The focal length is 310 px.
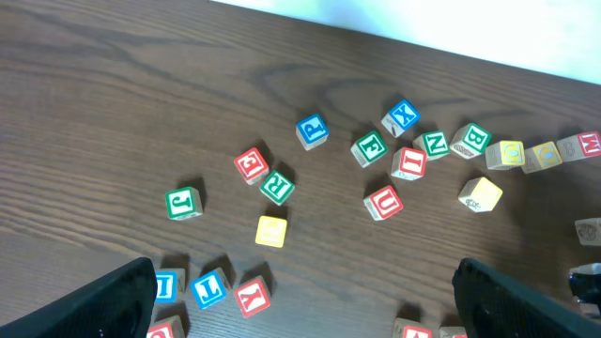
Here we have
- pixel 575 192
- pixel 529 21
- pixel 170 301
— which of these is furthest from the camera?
pixel 575 192

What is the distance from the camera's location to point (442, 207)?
381 millimetres

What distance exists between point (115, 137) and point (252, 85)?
0.598 ft

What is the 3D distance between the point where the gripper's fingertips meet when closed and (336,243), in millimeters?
278

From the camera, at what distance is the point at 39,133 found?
372 mm

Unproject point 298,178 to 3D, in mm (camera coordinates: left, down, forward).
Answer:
(6, 12, 378)

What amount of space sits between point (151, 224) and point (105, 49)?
0.796 ft

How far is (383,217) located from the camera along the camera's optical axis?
345 millimetres

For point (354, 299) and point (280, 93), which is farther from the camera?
point (280, 93)

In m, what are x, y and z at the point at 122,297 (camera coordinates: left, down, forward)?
(0.048, 0.034, 0.081)

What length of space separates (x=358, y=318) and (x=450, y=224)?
0.524 ft

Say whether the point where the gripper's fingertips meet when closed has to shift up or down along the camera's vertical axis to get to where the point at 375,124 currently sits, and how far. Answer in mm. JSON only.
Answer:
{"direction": "up", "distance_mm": 92}

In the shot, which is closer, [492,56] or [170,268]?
[170,268]

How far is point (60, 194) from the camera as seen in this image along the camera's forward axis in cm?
35.9

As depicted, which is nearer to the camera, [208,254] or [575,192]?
[208,254]

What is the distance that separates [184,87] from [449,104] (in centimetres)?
35.1

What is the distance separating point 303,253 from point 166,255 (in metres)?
0.159

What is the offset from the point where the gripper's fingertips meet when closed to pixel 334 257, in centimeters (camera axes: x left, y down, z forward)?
(-3.9, 7.1, 26.6)

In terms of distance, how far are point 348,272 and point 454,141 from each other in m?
0.212

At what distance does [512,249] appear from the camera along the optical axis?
1.230 feet

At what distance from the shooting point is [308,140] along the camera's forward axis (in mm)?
356

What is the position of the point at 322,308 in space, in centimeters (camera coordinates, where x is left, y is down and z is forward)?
(-2.2, 16.0, 35.0)

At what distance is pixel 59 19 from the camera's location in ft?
1.328

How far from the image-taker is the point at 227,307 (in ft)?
1.131

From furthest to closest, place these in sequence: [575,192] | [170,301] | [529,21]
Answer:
[575,192], [529,21], [170,301]

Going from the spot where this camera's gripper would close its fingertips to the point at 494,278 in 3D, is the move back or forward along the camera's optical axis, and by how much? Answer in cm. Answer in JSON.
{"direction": "back", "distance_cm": 1.8}

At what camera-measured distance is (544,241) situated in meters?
0.379
